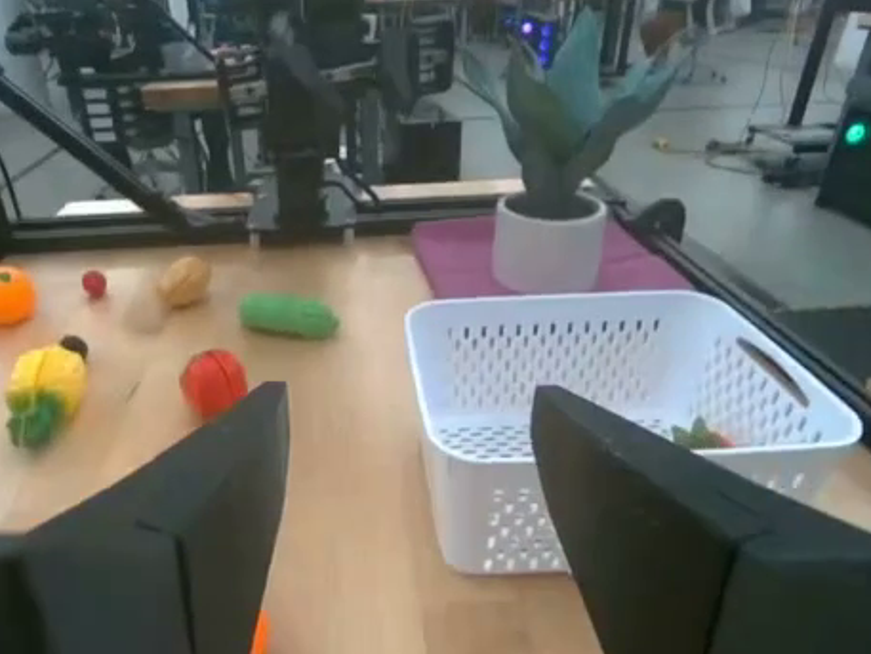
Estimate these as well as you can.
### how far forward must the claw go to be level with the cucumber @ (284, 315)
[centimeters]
39.6 cm in the pointing direction.

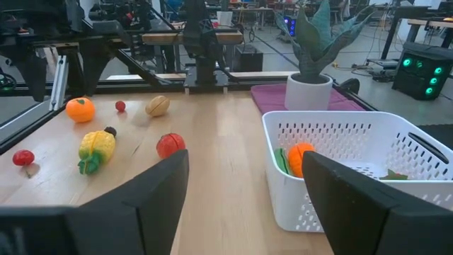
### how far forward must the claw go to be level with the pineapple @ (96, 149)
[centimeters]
21.9 cm in the pointing direction.

